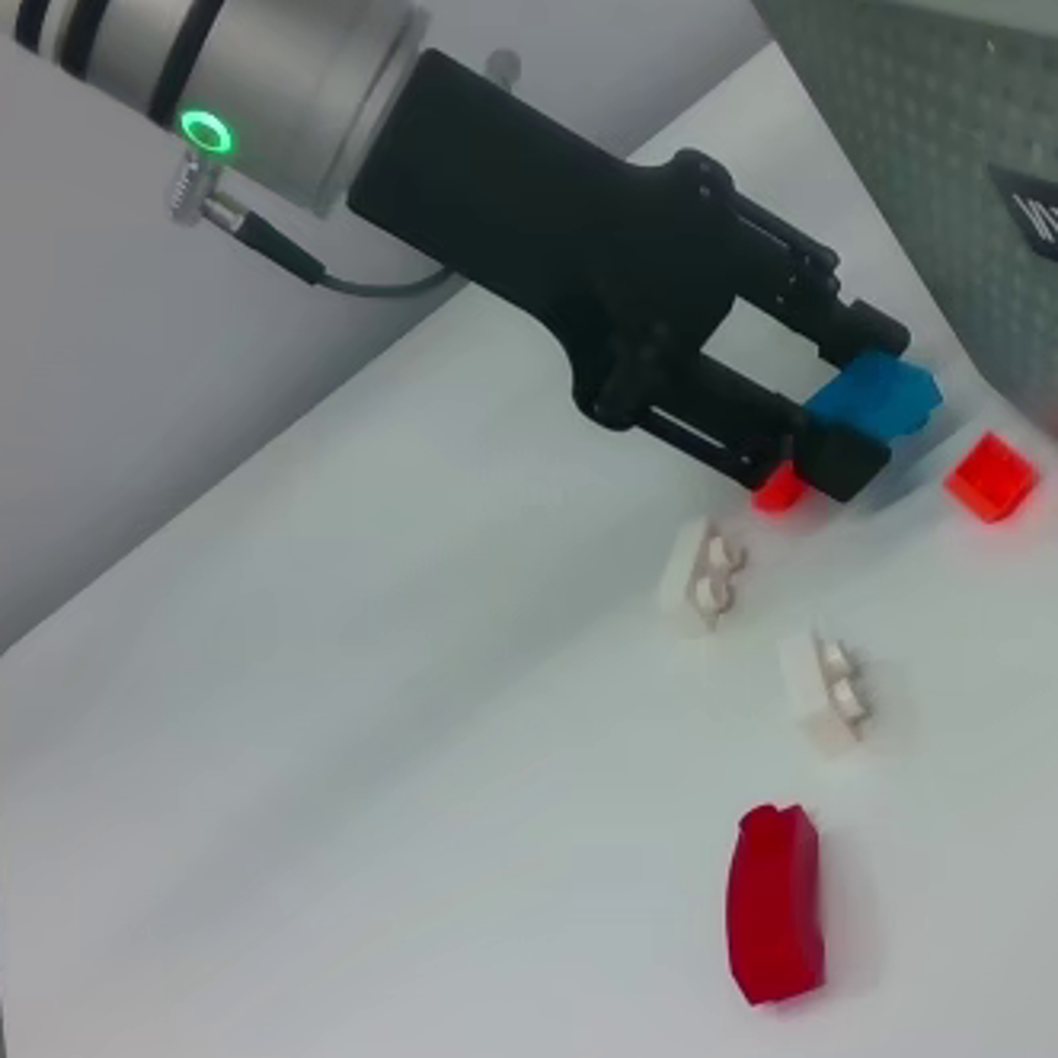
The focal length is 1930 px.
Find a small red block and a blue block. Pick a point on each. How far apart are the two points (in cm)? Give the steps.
Small red block: at (995, 477), depth: about 47.6 cm
Blue block: at (886, 397), depth: about 50.6 cm
Offset in the image plane: about 3.2 cm
Depth offset = 50.6 - 47.6 = 3.0 cm
Total distance = sqrt(offset in the image plane^2 + depth offset^2) = sqrt(3.2^2 + 3.0^2) = 4.4 cm
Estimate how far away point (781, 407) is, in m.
0.495
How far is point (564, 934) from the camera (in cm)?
45.9
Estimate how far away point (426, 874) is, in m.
0.510
